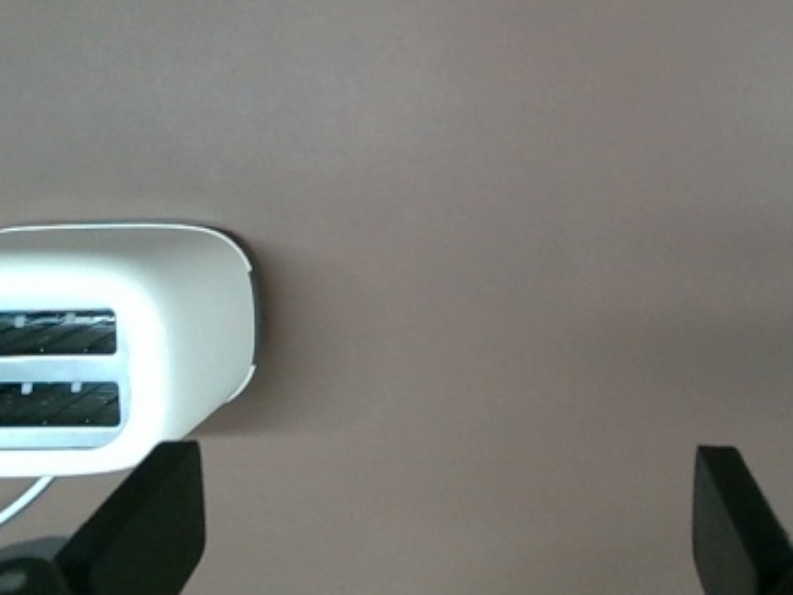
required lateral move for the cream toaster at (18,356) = left
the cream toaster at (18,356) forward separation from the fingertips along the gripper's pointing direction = 32.7cm
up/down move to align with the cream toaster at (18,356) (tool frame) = down by 7.3cm
